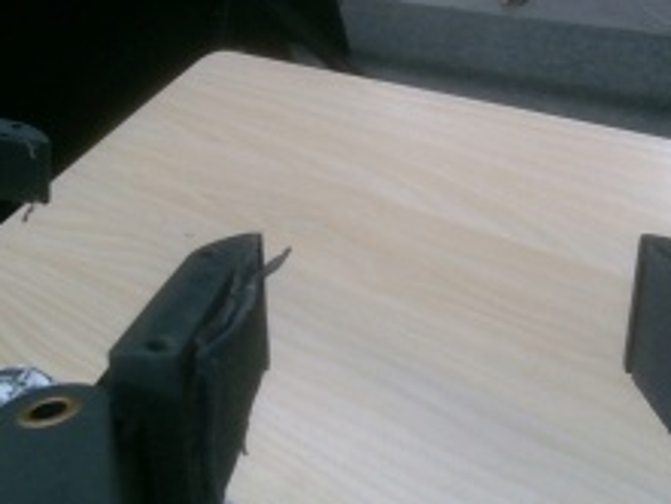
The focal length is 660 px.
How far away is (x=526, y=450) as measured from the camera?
31.6 cm

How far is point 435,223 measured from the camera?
0.432m

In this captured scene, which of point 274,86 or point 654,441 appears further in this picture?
point 274,86

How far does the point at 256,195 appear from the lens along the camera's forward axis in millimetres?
505

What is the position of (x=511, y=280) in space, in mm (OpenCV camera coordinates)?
(104, 17, 384)

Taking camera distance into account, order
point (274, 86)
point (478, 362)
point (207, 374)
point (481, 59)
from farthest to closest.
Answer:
point (481, 59) → point (274, 86) → point (478, 362) → point (207, 374)

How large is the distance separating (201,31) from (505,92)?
2.284ft

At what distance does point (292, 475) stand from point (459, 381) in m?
0.100

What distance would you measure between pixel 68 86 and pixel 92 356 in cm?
92.8

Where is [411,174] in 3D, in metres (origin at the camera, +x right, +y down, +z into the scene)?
(0.055, -0.056, 0.470)

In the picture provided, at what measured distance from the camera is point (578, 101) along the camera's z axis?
1.406 meters

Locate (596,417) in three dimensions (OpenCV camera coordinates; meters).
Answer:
(0.128, 0.081, 0.316)

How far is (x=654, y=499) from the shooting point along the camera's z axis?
0.931 ft

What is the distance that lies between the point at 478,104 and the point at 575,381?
0.247 meters

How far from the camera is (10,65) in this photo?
1134mm

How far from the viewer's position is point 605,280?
36.4 cm

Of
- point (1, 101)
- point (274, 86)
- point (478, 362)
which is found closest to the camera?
point (478, 362)

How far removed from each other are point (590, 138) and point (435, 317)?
176 mm

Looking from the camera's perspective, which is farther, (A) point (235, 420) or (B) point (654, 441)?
(B) point (654, 441)

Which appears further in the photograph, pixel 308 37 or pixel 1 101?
pixel 308 37

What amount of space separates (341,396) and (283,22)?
4.242 ft

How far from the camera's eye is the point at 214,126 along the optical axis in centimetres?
58.4

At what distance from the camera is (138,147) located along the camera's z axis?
1.955 ft
